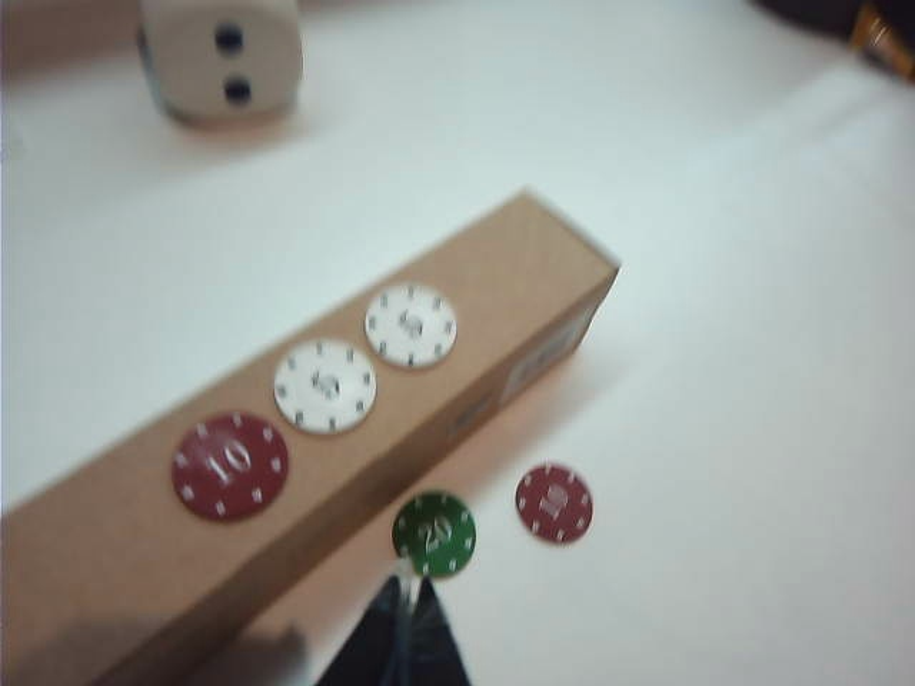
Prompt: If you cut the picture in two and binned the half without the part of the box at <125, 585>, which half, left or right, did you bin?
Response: Right

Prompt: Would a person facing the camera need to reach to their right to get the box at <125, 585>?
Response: Yes

